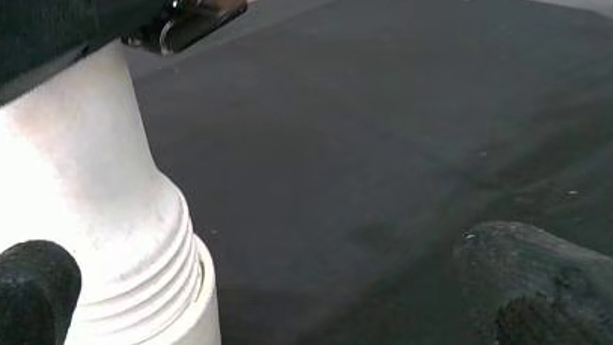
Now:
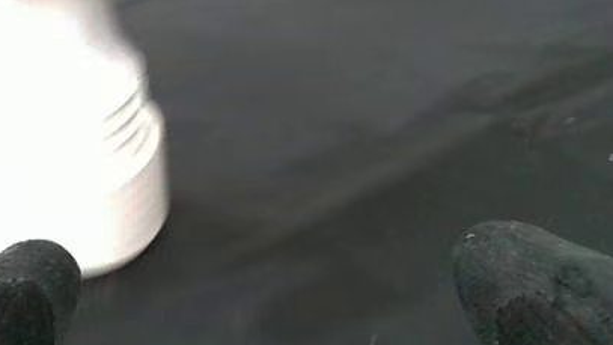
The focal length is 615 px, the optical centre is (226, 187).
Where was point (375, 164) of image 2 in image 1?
[379, 254]
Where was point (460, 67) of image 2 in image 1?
[455, 139]
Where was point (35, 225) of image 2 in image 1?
hidden
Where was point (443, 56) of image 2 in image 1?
[437, 128]
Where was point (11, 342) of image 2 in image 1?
on the gripper
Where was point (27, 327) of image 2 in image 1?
on the gripper
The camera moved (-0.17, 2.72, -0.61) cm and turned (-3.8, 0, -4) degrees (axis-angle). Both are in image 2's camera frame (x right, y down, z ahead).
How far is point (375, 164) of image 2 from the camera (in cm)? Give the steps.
Same point in image 1: (379, 254)
Lens distortion: small
With the camera's turn undone = (379, 254) rotated by (3.8, 0, 4) degrees = (375, 223)
Disparity in y = 223 - 164 = 59 px
Pixels from centre = 223 - 187 = 36 px
Depth = (focal length * move down - pixels from centre * move ahead) / disparity = (615 * 2.72 - 36 * (-0.61)) / 59 = (1672.8 - (-21.96)) / 59 = 1694.76 / 59 = 28.7 cm
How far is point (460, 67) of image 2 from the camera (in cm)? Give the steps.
Same point in image 1: (455, 139)
Lens distortion: small
With the camera's turn undone = (455, 139) rotated by (3.8, 0, 4) degrees = (461, 114)
Disparity in y = 114 - 67 = 47 px
Pixels from centre = 114 - 187 = -73 px
Depth = (focal length * move down - pixels from centre * move ahead) / disparity = (615 * 2.72 - (-73) * (-0.61)) / 47 = (1672.8 - 44.53) / 47 = 1628.27 / 47 = 34.6 cm
